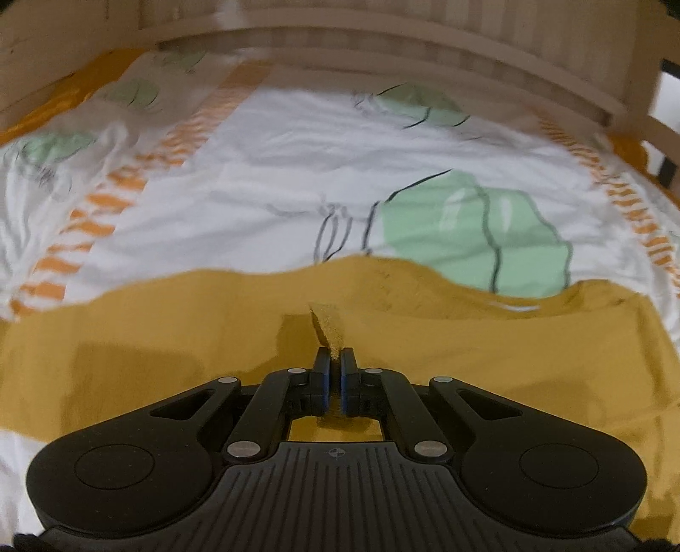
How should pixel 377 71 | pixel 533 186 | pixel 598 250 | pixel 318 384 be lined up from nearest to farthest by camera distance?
pixel 318 384
pixel 598 250
pixel 533 186
pixel 377 71

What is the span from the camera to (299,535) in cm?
4.1

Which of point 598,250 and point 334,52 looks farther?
point 334,52

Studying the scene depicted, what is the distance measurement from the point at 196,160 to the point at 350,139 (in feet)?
0.767

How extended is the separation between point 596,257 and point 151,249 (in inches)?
19.38

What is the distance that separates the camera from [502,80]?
805 mm

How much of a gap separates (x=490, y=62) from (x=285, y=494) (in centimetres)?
118.8

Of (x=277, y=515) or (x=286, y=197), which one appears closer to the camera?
(x=277, y=515)

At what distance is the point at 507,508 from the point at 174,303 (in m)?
0.222

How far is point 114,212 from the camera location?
11.27 inches

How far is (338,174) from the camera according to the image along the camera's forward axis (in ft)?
1.161

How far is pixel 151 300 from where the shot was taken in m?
0.205

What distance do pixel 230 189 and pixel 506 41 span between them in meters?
1.055

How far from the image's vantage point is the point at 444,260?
0.278 m

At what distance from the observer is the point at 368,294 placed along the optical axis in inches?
9.36

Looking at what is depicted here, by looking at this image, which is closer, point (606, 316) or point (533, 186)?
point (606, 316)

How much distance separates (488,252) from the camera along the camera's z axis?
0.937 feet

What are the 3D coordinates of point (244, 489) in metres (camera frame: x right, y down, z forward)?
(-0.018, 0.040, 0.051)

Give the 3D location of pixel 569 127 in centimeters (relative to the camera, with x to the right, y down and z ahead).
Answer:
(75.6, -51.4, 72.2)

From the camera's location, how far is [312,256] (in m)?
0.267

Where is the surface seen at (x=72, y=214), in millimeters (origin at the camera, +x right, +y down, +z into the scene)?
(-327, -88, 283)

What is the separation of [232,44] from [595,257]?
1.108 metres

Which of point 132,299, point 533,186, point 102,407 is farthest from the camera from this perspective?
point 533,186
